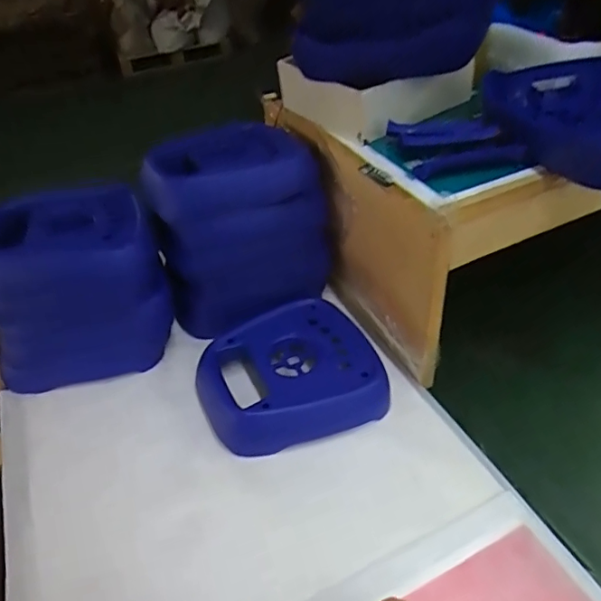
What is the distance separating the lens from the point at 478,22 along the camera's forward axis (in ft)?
1.520

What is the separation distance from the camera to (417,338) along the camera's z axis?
0.488 metres

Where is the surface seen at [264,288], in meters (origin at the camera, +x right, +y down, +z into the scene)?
(-0.042, -0.014, 0.596)

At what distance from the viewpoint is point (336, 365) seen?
50.2 cm

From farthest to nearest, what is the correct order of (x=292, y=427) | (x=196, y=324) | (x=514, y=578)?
1. (x=196, y=324)
2. (x=292, y=427)
3. (x=514, y=578)

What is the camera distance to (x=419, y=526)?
0.412 m

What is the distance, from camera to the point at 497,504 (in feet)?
1.381

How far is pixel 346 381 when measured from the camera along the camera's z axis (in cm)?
48.3

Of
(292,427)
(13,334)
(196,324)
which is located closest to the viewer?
(292,427)

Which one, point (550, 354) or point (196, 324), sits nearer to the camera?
point (550, 354)

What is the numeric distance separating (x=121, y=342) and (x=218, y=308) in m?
0.114

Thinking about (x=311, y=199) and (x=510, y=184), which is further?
(x=311, y=199)

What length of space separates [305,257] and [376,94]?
0.188 meters

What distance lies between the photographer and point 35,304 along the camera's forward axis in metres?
0.498

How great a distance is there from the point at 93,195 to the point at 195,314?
0.577 ft

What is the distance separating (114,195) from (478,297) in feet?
1.460

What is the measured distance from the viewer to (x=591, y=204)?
1.502ft

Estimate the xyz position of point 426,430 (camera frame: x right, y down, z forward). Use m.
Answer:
(0.116, 0.121, 0.476)

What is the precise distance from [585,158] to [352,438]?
300mm

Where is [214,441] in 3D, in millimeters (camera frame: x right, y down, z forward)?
(-80, 131, 475)

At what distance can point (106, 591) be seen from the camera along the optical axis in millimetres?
421

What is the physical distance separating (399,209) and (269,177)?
0.146 metres

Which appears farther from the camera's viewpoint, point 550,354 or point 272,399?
point 550,354
